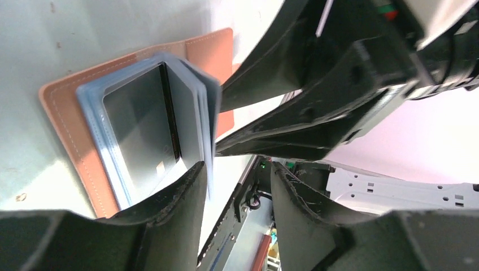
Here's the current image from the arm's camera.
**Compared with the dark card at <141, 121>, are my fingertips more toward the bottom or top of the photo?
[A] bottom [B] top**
A

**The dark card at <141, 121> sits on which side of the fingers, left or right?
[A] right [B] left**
B

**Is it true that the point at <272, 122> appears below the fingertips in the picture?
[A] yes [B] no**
B

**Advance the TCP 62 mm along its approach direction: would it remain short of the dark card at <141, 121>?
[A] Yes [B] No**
B

